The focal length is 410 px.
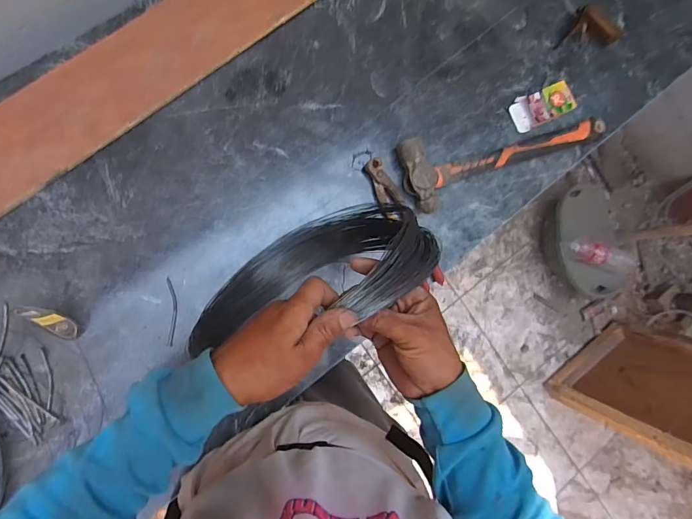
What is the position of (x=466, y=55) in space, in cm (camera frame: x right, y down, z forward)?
(19.9, -34.3, 71.5)

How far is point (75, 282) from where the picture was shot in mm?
539

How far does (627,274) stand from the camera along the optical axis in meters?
1.67

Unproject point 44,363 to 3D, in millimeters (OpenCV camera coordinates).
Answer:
(-408, 141, 520)

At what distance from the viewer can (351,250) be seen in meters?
0.61

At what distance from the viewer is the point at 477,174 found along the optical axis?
70.1 centimetres

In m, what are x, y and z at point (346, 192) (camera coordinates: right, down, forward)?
(-0.002, -0.105, 0.650)

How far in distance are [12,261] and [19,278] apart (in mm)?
24

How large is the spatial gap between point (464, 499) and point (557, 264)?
1354 millimetres

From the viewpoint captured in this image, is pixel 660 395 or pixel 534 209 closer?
pixel 660 395

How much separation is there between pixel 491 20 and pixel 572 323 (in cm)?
126.2

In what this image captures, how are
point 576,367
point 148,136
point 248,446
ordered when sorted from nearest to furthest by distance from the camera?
point 248,446
point 148,136
point 576,367

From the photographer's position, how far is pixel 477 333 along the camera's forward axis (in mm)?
1541

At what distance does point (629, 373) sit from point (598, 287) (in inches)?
12.54

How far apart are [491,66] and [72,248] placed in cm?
72.3

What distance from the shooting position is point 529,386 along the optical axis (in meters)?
1.58

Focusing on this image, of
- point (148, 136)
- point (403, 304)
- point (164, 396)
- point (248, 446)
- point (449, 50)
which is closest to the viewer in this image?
point (164, 396)

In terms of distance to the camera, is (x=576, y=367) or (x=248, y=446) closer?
(x=248, y=446)

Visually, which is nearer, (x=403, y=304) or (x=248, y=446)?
(x=403, y=304)

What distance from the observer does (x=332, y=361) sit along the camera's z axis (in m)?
0.62

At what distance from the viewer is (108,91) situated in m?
0.56

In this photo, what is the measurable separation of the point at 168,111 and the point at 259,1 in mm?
215

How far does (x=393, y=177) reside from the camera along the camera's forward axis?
0.66 metres
